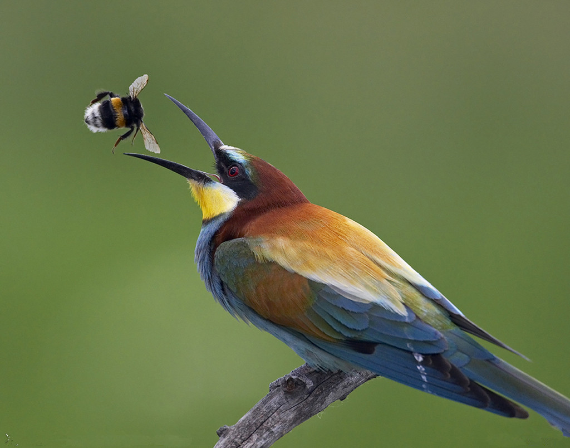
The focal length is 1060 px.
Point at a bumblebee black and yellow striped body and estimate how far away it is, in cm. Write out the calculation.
Location: (121, 115)
Edge pixels: (91, 102), (158, 144)
Span in pixels = sqrt((158 - 91)^2 + (144 - 102)^2) = 79 px
Physical span ≈ 3.1 cm
Depth = focal length * physical span / span in pixels = 1060 * 3.1 / 79 = 41.6 cm
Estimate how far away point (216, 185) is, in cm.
40.5
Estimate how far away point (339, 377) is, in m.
0.39
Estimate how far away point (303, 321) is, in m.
0.37
